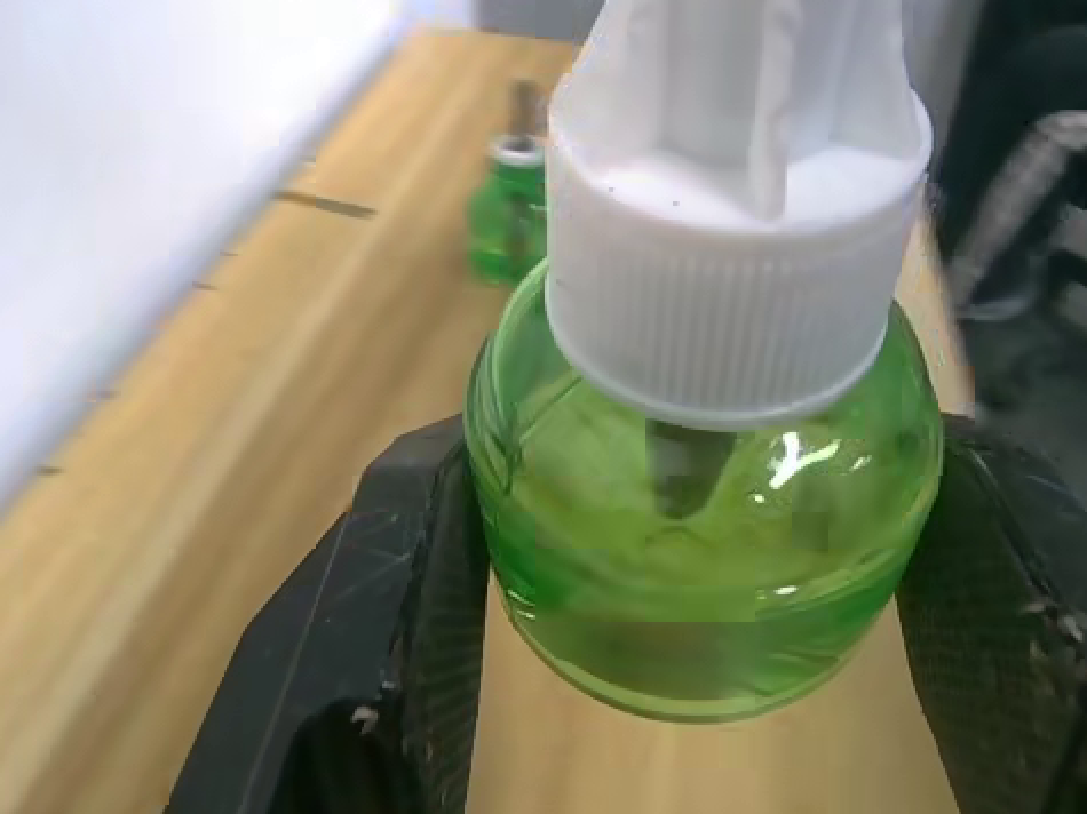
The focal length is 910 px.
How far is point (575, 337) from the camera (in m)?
0.065
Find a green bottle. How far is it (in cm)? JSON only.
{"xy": [708, 444], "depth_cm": 6.6}
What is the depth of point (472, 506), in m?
0.081
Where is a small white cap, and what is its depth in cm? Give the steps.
Position in the image: (738, 124)
Edge pixels: (550, 123), (927, 123)
Size in pixels = 927 - 550 = 377 px
Actual size ~ 2.5 cm
Depth = focal length * actual size / size in pixels = 910 * 2.5 / 377 = 6.0 cm
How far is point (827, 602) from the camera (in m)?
0.074
